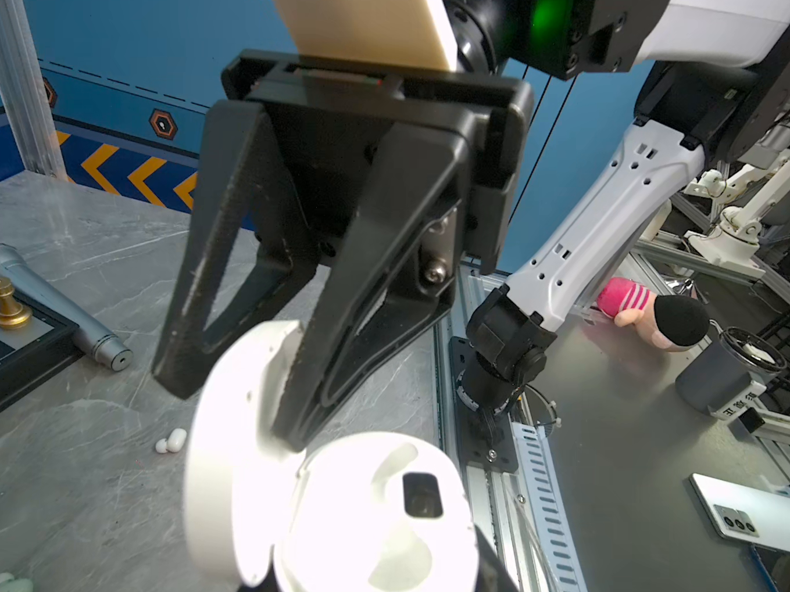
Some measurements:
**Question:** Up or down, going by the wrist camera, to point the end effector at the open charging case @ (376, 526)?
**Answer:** up

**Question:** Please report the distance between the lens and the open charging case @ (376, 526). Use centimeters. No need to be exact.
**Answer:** 7

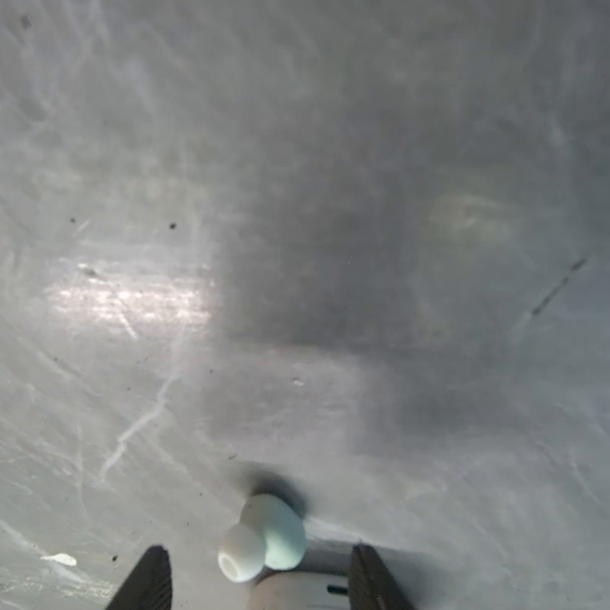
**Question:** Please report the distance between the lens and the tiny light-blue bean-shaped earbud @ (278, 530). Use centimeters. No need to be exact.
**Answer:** 12

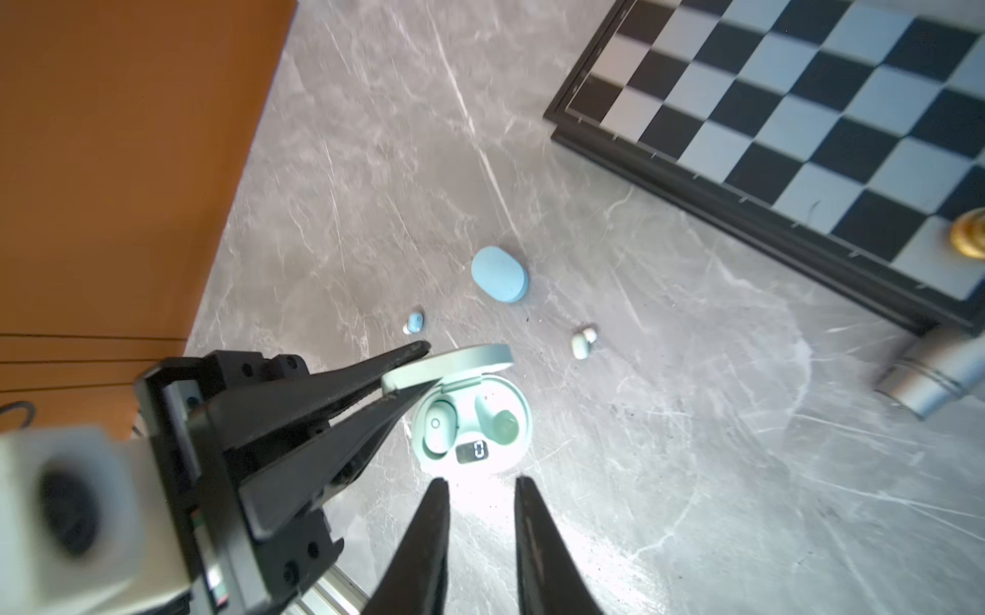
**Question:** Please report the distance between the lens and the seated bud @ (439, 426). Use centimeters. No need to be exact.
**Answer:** 16

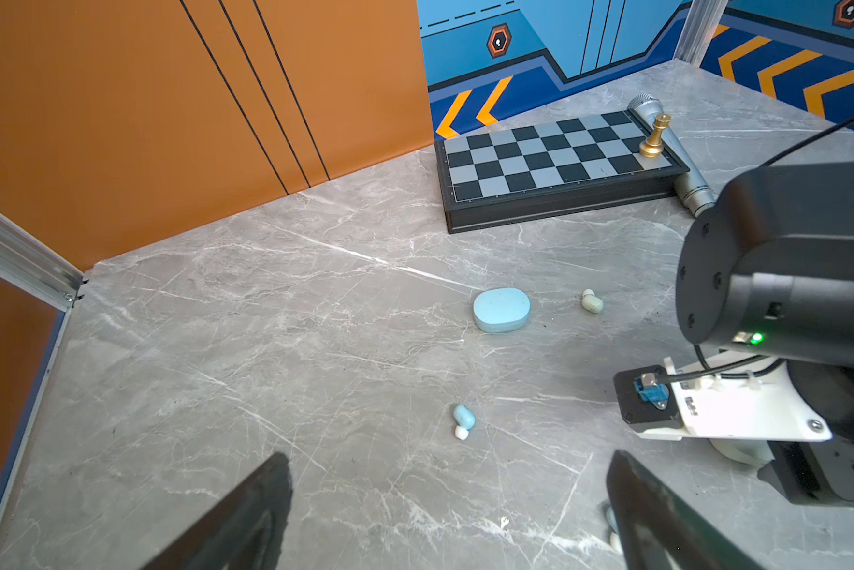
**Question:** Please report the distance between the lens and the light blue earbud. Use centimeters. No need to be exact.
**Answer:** 29

